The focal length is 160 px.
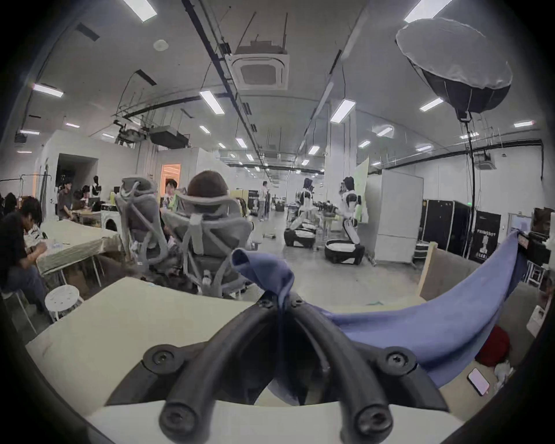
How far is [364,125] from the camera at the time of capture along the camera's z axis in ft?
17.477

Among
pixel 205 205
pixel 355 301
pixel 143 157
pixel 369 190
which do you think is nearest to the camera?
pixel 205 205

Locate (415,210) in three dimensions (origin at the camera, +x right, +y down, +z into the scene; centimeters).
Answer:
(261.8, -22.2, 241.7)

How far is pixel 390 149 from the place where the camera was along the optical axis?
563.5 centimetres

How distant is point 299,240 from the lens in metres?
3.501

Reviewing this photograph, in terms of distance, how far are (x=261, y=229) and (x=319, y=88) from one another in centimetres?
494.8

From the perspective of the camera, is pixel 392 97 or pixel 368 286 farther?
pixel 392 97

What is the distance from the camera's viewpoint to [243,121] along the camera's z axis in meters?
4.800

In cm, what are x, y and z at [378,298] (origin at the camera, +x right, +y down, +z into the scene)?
(118.6, 90.0, 158.7)

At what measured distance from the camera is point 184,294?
0.733 metres

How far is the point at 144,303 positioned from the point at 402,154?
8728mm

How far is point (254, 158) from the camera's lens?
7544mm

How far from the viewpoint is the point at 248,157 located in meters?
7.455

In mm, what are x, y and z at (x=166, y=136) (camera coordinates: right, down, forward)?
(-4154, -3191, 4649)

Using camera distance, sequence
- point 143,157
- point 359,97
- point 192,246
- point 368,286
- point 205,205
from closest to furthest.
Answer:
point 205,205
point 192,246
point 368,286
point 359,97
point 143,157

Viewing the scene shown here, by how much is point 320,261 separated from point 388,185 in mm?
1840

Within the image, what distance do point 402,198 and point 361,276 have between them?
163.9 cm

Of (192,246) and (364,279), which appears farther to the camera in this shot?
(364,279)

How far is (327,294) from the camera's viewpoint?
5.638ft

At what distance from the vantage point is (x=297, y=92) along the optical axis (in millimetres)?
4425

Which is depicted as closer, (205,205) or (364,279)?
(205,205)

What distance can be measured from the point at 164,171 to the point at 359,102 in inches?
318.65

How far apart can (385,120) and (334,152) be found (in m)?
3.113
